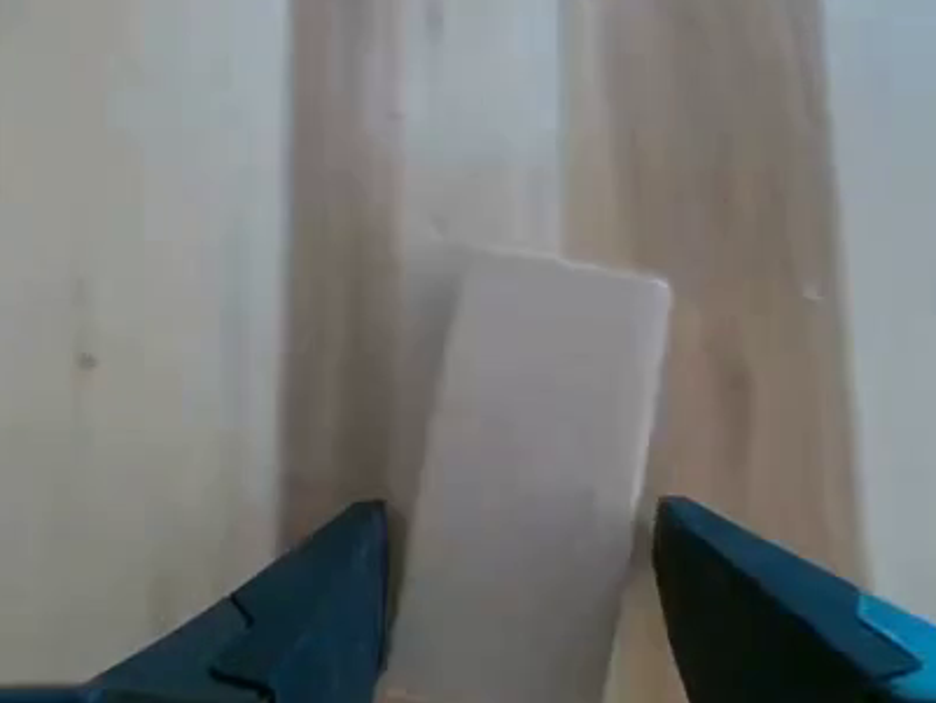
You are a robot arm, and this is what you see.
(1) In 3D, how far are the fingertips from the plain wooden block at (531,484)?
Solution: About 7 millimeters from the plain wooden block at (531,484).
